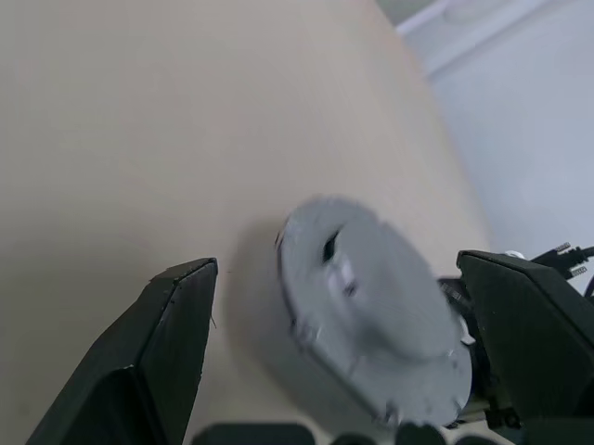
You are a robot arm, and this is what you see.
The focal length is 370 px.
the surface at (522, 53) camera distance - 84.5 centimeters
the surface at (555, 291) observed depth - 7.0 centimeters
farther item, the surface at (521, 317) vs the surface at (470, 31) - the surface at (470, 31)
